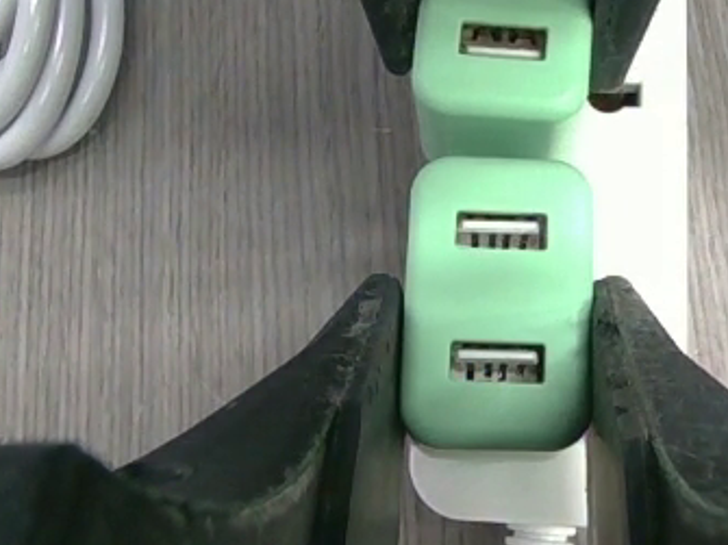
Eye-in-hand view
Which would a vertical shutter slit moving right-to-left across the frame expose first, the green plug or the strip? the strip
Scanning the photo from the right edge inward, does the strip show up later than the green plug? no
